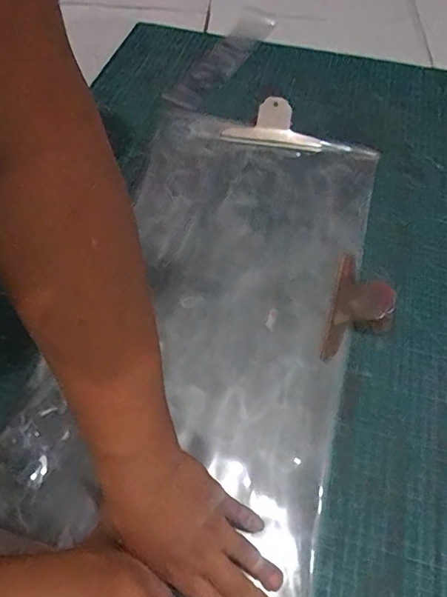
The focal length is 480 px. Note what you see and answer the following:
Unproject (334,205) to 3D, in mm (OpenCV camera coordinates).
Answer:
(144, -121, 619)

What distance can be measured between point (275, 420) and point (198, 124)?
43.0 centimetres

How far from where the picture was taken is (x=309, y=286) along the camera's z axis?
0.551 metres

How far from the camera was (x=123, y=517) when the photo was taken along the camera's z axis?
0.322 meters

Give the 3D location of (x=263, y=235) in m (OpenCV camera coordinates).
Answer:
(0.050, -0.080, 0.602)

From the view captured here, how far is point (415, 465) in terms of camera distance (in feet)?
1.453

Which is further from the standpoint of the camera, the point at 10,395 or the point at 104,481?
the point at 10,395

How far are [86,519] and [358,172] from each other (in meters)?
0.525

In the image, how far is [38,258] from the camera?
227 mm

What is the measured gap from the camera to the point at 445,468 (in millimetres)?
443

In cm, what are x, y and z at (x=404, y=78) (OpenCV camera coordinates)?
(29.6, -36.0, 78.0)

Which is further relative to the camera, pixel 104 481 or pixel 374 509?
pixel 374 509

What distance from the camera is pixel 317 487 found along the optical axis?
43.1 centimetres

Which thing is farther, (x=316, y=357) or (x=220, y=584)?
(x=316, y=357)

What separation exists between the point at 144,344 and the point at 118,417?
0.047 meters

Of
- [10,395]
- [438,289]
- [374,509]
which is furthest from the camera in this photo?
[438,289]

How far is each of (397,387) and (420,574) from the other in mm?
167

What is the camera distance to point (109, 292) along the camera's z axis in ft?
0.807

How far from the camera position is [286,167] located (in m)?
0.647

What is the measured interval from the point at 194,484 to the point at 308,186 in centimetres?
42.4

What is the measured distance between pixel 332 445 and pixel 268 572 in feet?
0.414

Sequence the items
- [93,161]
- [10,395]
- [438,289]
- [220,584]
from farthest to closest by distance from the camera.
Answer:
[438,289], [10,395], [220,584], [93,161]

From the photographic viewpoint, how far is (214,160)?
652 mm
